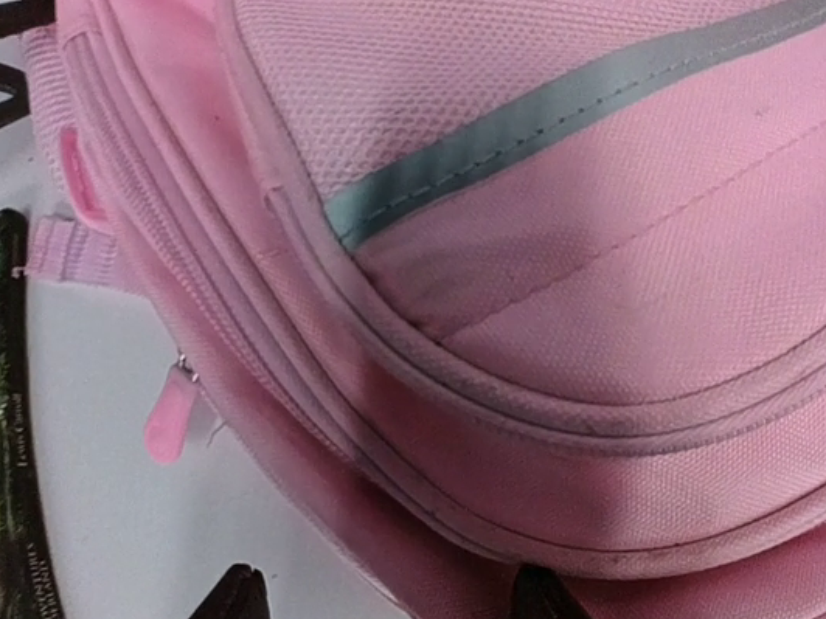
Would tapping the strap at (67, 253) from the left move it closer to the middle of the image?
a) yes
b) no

a) yes

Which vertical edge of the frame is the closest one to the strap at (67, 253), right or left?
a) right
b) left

b) left

